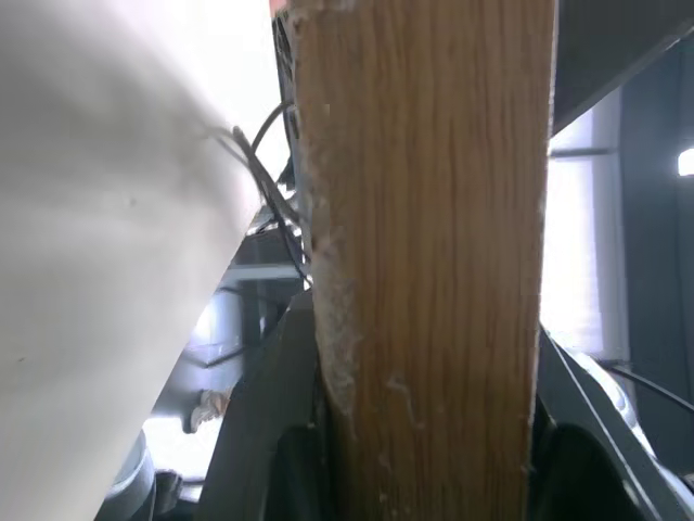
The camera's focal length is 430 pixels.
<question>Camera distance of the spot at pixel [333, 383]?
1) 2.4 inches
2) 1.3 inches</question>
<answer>1) 2.4 inches</answer>
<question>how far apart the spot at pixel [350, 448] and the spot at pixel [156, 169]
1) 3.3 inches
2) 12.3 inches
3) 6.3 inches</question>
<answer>3) 6.3 inches</answer>
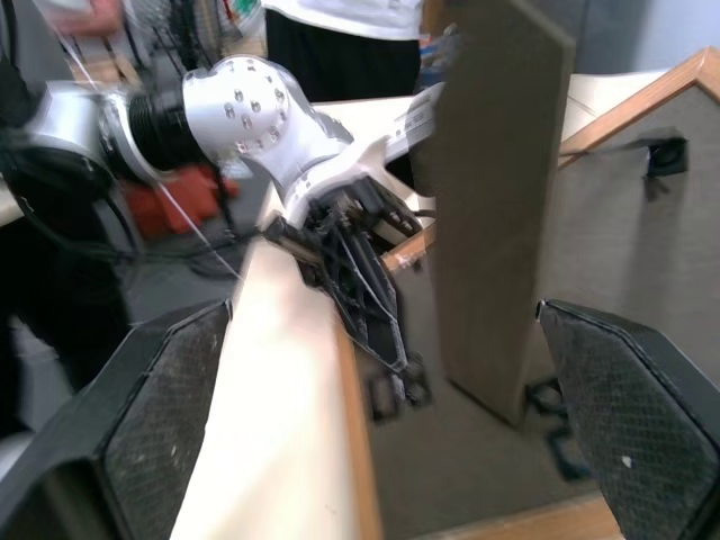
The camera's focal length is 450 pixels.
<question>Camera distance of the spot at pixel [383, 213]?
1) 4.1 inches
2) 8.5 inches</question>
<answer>2) 8.5 inches</answer>
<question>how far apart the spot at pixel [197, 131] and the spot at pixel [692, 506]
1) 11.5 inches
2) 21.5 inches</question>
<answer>1) 11.5 inches</answer>
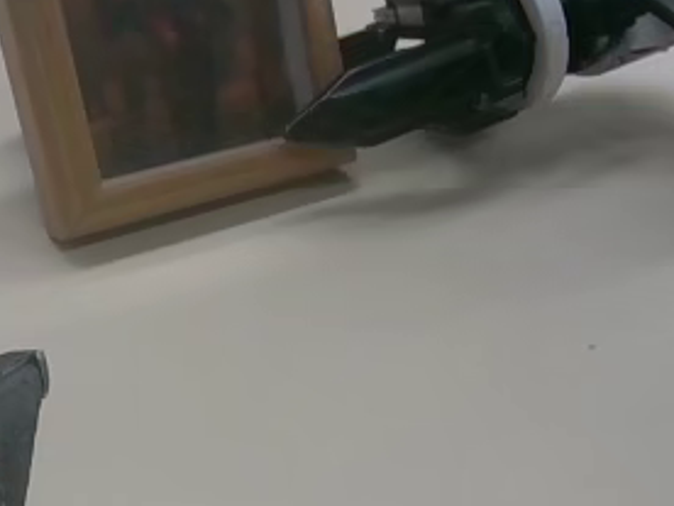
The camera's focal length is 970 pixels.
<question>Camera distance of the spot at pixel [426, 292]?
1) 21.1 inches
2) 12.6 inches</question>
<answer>2) 12.6 inches</answer>
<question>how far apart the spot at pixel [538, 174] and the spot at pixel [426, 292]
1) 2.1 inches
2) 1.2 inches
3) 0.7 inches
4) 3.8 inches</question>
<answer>4) 3.8 inches</answer>
